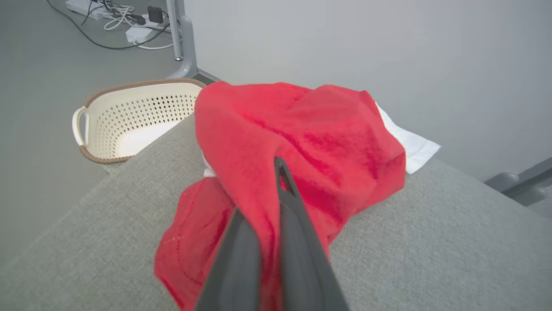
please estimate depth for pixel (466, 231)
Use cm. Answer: 21.0 cm
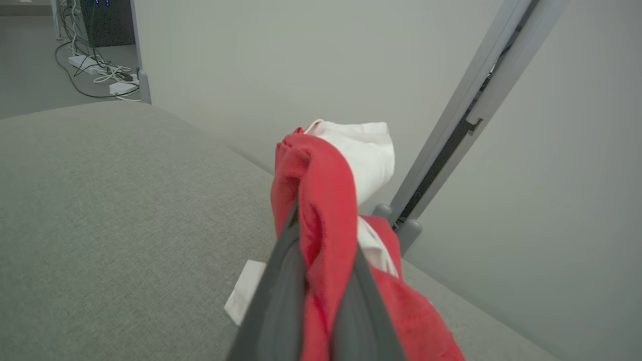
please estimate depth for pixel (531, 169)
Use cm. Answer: 42.3 cm
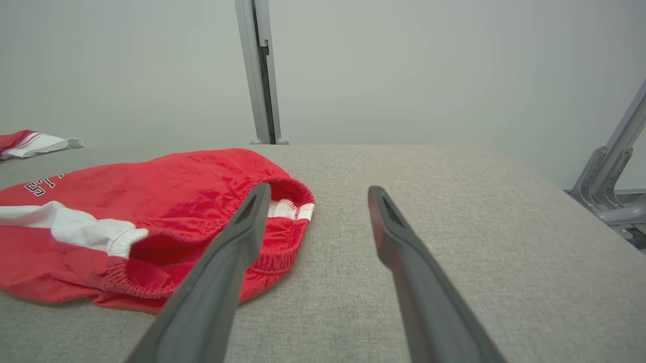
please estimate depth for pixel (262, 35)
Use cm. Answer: 58.7 cm
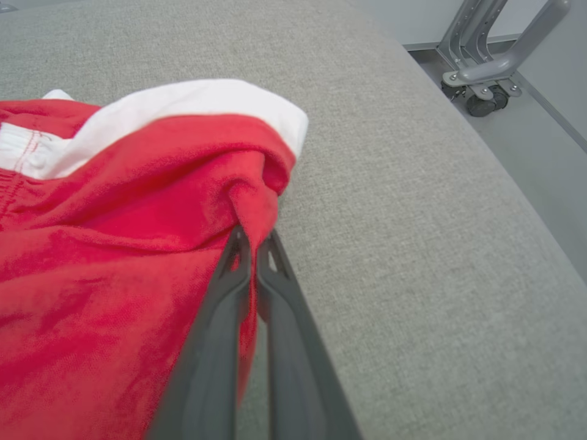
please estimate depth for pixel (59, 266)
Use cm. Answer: 11.1 cm
